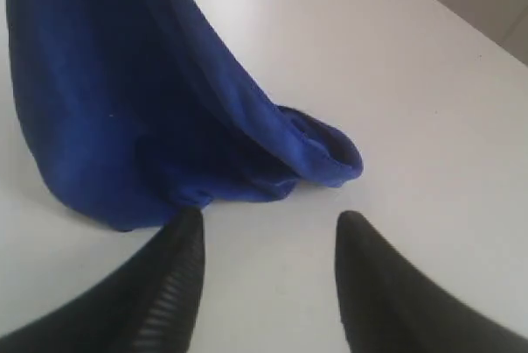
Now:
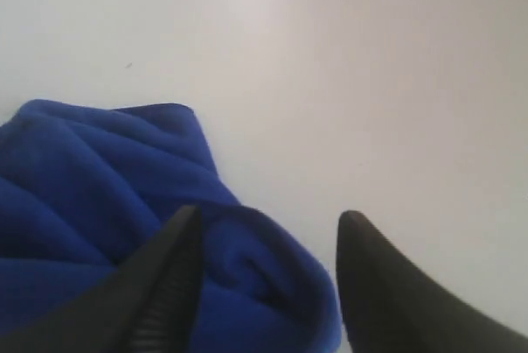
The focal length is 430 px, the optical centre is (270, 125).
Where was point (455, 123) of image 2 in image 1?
[394, 76]
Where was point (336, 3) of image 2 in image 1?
[318, 13]
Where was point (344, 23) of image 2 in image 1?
[324, 24]
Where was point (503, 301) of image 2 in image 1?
[426, 162]
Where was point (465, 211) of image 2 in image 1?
[402, 119]
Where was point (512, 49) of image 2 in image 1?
[425, 38]
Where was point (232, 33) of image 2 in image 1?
[257, 29]
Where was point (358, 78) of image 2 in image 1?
[335, 53]
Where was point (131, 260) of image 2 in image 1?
on the gripper
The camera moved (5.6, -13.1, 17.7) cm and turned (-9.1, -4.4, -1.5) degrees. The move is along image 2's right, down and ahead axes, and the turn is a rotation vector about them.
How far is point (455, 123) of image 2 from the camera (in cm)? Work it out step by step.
Same point in image 1: (394, 76)
Lens distortion: small
With the camera's turn undone = (394, 76) rotated by (9.1, 4.4, 1.5) degrees = (438, 7)
Shift in y = 7 - 123 = -116 px
Pixels from centre = 7 - 125 = -118 px
Depth = (focal length * move down - pixels from centre * move ahead) / shift = (430 * (-13.1) - (-118) * 17.7) / (-116) = (-5633 - (-2088.6)) / (-116) = -3544.4 / (-116) = 30.6 cm
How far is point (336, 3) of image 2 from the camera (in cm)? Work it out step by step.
Same point in image 1: (318, 13)
Lens distortion: small
With the camera's turn undone = (318, 13) rotated by (9.1, 4.4, 1.5) degrees = (360, -64)
Shift in y = -64 - 3 = -67 px
Pixels from centre = -64 - 125 = -189 px
Depth = (focal length * move down - pixels from centre * move ahead) / shift = (430 * (-13.1) - (-189) * 17.7) / (-67) = (-5633 - (-3345.3)) / (-67) = -2287.7 / (-67) = 34.1 cm
